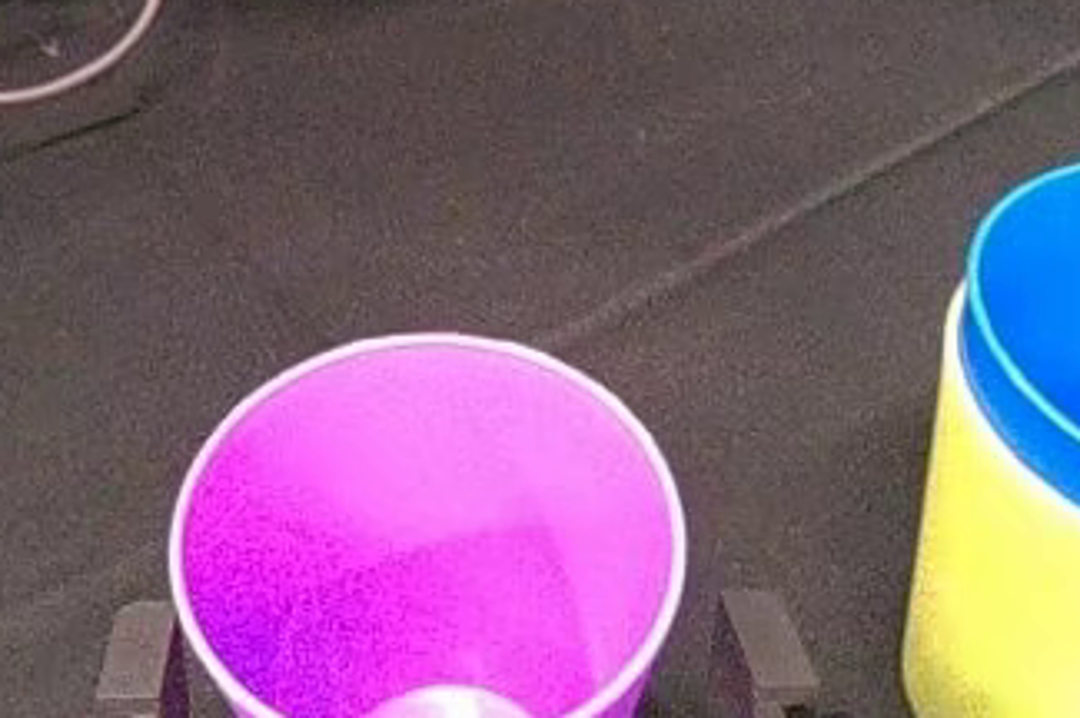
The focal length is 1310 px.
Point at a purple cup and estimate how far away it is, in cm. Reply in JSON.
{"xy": [430, 536], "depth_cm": 20.8}
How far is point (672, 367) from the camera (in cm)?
28.6
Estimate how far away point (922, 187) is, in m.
0.323
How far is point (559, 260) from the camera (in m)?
0.313
